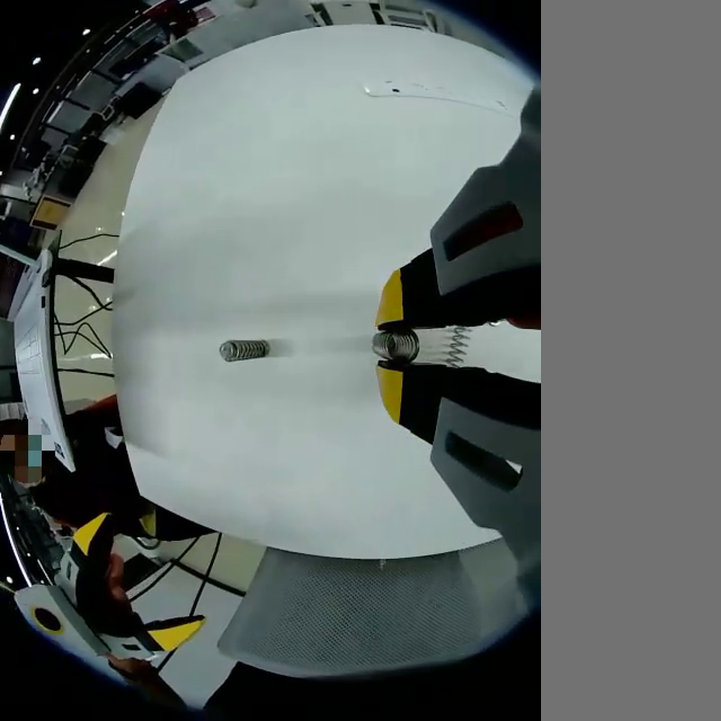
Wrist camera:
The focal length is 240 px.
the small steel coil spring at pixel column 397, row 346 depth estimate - 10cm.
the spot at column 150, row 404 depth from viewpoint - 28cm.
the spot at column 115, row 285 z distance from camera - 32cm.
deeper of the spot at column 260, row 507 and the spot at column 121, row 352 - The spot at column 121, row 352.
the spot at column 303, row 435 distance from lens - 20cm.
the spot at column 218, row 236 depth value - 24cm.
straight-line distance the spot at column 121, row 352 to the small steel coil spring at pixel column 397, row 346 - 36cm.
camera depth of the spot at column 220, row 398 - 24cm.
